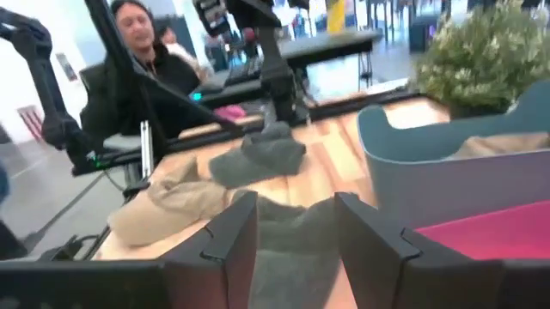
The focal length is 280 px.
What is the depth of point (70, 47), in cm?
398.8
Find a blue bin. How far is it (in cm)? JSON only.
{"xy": [434, 189], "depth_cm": 27.8}
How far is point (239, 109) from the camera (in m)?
1.038
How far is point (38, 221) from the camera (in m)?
2.501
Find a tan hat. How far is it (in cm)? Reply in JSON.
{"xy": [184, 198], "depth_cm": 48.7}
